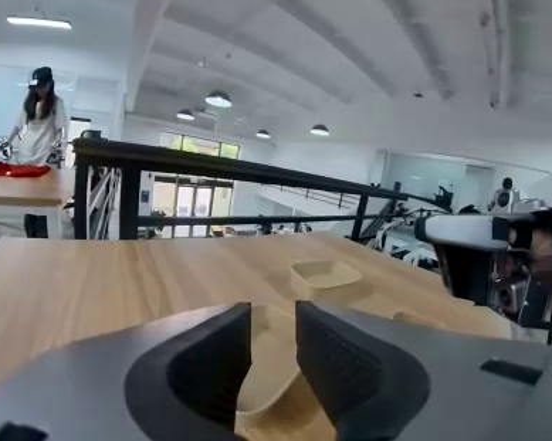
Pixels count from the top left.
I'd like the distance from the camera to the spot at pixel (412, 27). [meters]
about 2.213m

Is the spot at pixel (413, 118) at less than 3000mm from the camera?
no

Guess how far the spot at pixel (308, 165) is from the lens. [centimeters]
about 708.6cm

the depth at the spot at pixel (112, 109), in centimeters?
about 382.3cm

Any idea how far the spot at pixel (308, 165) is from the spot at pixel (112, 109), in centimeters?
about 588.5cm

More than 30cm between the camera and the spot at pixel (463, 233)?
no

